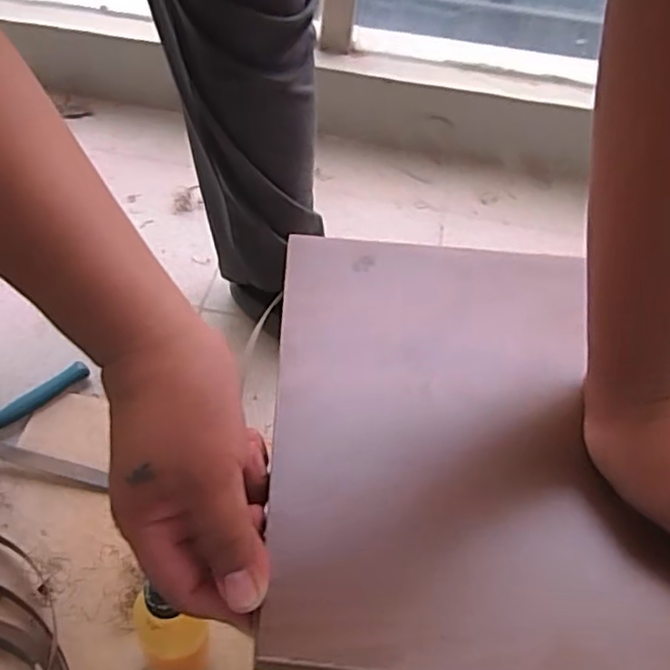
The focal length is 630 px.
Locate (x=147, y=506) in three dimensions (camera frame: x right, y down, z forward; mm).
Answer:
(-81, 74, 258)

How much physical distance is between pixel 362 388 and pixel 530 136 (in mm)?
855

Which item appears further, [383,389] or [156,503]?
[383,389]

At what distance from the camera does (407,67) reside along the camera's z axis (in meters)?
1.076

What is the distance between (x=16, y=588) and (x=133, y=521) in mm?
402

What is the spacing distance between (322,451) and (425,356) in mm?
87

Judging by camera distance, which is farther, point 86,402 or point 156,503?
point 86,402

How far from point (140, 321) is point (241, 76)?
373 mm

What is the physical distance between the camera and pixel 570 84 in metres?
1.068

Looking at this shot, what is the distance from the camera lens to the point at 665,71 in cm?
26.8

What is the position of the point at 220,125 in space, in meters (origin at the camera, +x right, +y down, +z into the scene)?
(-0.116, -0.201, 0.622)

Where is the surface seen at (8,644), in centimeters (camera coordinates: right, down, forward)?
(-29.7, 28.1, 51.6)

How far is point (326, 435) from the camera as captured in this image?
0.329m

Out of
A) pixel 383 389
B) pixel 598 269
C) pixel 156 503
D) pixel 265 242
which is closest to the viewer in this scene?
pixel 156 503

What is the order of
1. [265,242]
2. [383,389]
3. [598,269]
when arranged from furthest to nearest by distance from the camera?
[265,242] → [383,389] → [598,269]

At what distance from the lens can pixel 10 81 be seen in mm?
269

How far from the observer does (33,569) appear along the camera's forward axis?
54.6 cm

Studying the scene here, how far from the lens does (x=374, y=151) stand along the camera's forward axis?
1.064 m

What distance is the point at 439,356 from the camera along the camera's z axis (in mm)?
373

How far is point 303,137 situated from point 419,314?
0.326 meters

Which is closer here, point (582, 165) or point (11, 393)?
point (11, 393)

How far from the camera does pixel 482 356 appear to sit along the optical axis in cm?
37.9

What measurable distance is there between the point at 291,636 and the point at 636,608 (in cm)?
15.6
